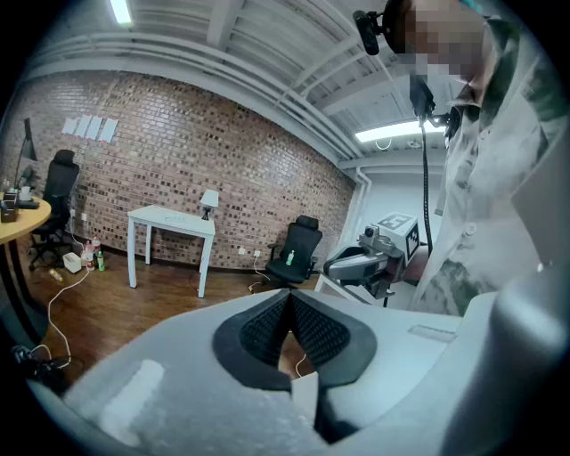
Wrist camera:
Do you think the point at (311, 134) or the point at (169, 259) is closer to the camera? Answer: point at (169, 259)
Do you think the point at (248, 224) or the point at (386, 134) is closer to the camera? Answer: point at (386, 134)
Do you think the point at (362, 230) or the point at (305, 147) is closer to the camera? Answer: point at (305, 147)
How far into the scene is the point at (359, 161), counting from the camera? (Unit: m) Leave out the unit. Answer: 2.14
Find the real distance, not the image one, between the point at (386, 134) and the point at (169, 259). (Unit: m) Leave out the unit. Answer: 3.01
